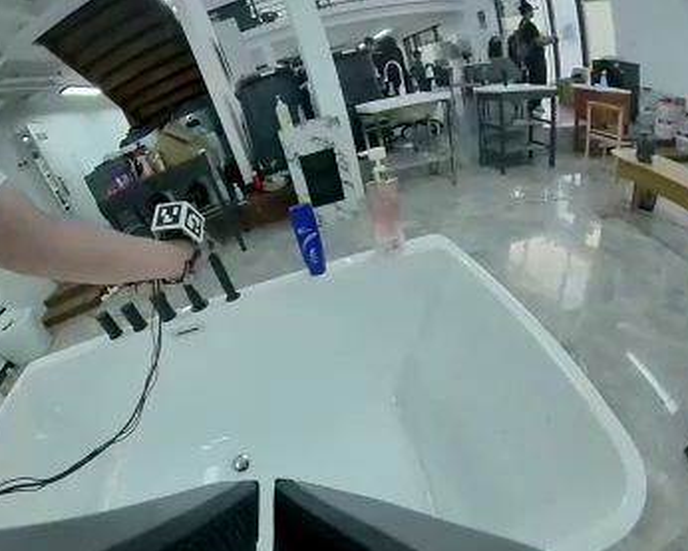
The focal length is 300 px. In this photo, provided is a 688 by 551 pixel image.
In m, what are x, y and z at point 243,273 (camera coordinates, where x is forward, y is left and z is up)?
(2.201, 0.750, 0.030)

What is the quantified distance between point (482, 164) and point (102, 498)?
4.06 metres

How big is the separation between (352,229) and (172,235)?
1972 millimetres

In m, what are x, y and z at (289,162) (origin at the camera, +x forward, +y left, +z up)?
(2.303, 0.394, 0.885)

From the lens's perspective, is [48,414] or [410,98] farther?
[410,98]

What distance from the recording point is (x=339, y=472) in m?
0.75

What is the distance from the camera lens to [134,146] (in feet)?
9.28

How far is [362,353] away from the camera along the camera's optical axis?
84.2 centimetres

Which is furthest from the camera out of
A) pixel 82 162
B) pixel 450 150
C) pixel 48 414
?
pixel 82 162

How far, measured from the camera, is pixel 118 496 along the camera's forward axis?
67.6cm

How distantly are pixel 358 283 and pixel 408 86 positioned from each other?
296.2 centimetres

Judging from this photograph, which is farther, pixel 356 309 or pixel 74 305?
pixel 74 305

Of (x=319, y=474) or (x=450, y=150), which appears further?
(x=450, y=150)

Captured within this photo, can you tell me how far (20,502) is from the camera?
0.39m

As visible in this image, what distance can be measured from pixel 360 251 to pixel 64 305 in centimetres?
309.0

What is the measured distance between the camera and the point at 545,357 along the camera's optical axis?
45.2 cm

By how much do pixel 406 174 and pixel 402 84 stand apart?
934 mm

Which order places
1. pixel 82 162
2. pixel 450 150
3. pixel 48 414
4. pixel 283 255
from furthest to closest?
pixel 82 162 > pixel 450 150 > pixel 283 255 > pixel 48 414

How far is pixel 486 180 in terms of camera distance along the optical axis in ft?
9.48

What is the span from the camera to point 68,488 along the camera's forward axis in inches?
22.39

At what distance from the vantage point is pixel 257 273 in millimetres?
2157

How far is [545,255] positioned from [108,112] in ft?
22.89

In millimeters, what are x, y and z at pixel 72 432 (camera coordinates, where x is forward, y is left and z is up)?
(702, 964, -541)
